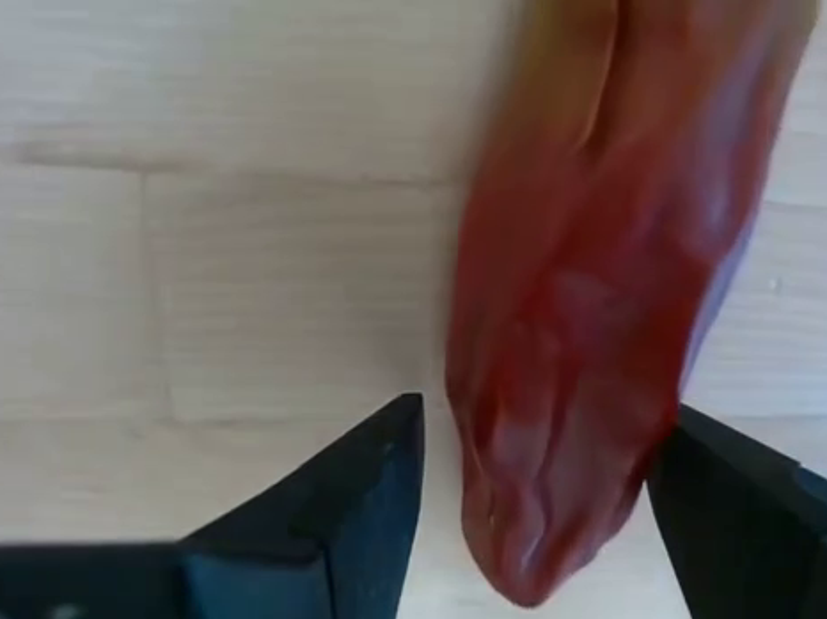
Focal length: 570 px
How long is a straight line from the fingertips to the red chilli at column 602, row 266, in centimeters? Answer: ~3.5 centimeters
